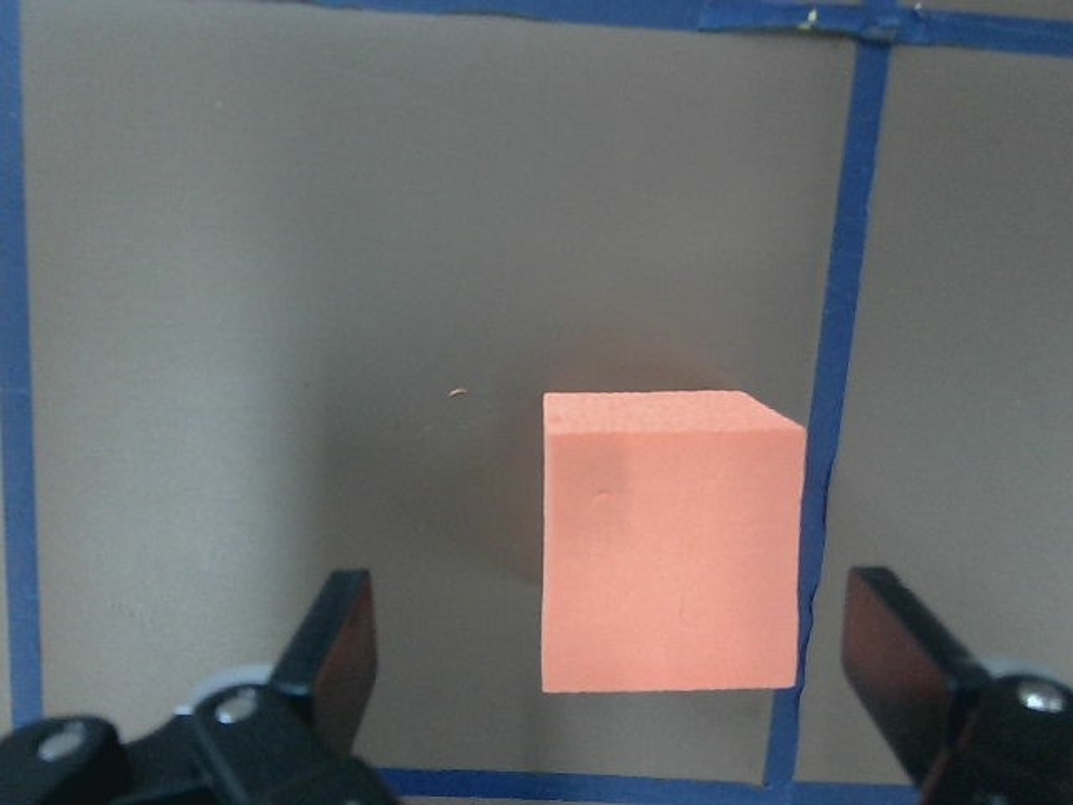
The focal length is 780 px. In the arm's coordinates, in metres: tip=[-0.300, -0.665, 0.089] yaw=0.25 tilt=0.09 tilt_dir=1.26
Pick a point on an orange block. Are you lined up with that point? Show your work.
Orange block: at (673, 487)
Where the gripper would land: (597, 554)
Offset right in the image ≈ 0.018 m
Offset up in the image ≈ 0.016 m
Image right, in the arm's axes = (cos(yaw), sin(yaw)) = (cos(0.25), sin(0.25)) = (0.969, 0.247)
Image up, in the arm's axes = (-sin(yaw), cos(yaw)) = (-0.247, 0.969)
Move = offset right * image right + offset up * image up = 0.018 * (0.969, 0.247) + 0.016 * (-0.247, 0.969) = (0.013, 0.020) m
New position = tip + move = (-0.300, -0.665) + (0.013, 0.020) = (-0.287, -0.645) m
Length of the move = sqrt(0.013^2 + 0.020^2) = 0.024 m
Lined up (within 0.02 m)? 0.024 >= 0.02, so no
